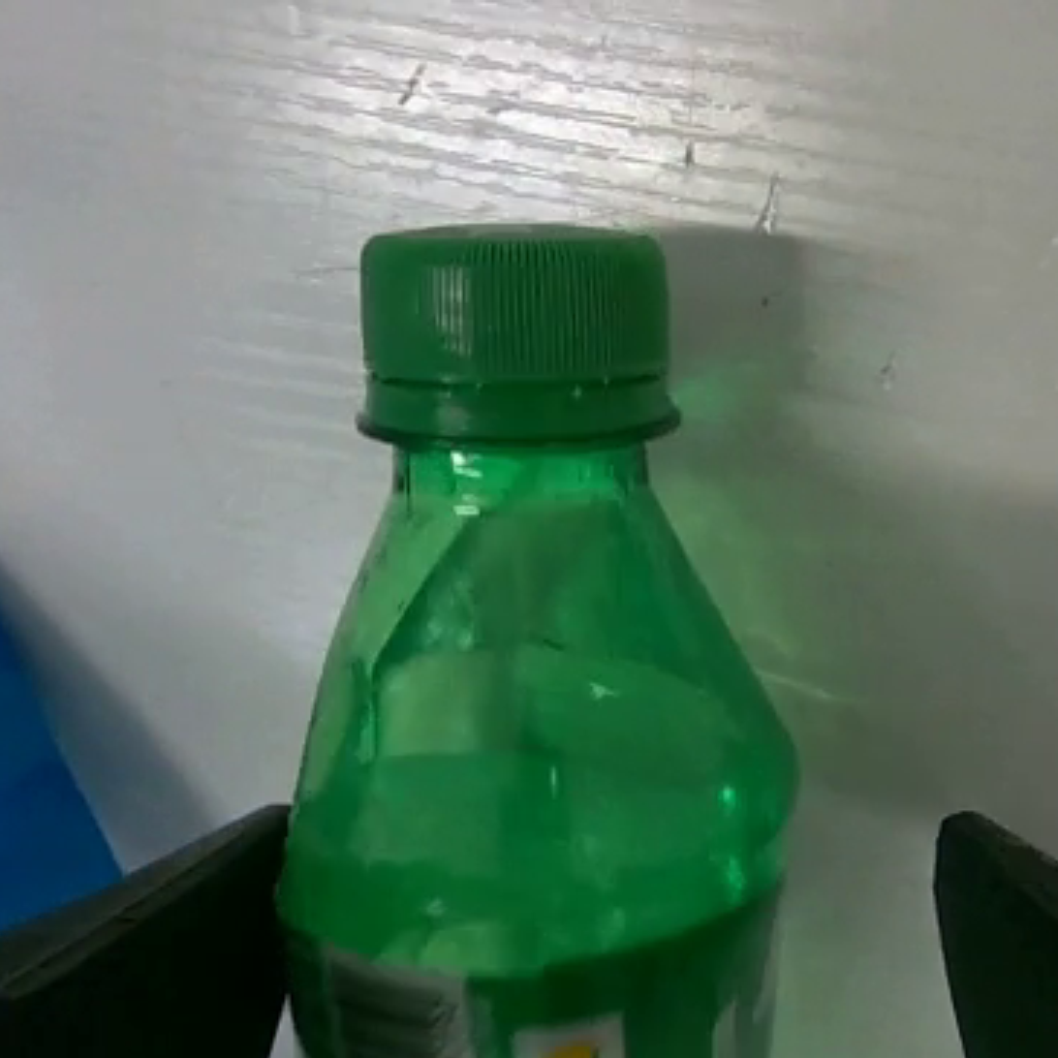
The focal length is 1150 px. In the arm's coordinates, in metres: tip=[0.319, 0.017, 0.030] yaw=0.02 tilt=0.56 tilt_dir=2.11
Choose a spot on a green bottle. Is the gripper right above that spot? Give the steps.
Green bottle: pixel (536, 876)
Spot straight below the gripper: (618, 835)
Offset right in the image ≈ 0.005 m (as if seen from straight overhead; perspective puts the point's pixel left of the landing spot)
Offset up in the image ≈ 0.017 m (as if seen from straight overhead; perspective puts the point's pixel below the landing spot)
Image right, in the arm's axes = (cos(yaw), sin(yaw)) = (cos(0.02), sin(0.02)) = (1.000, 0.020)
Image up, in the arm's axes = (-sin(yaw), cos(yaw)) = (-0.020, 1.000)
Move = offset right × image right + offset up × image up = 0.005 × (1.000, 0.020) + 0.017 × (-0.020, 1.000) = (0.005, 0.017) m
New position = tip + move = (0.319, 0.017) + (0.005, 0.017) = (0.324, 0.034) m
Length of the move = √(0.005² + 0.017²) = 0.018 m
Lined up (within 0.02 m)? 0.018 < 0.02, so yes
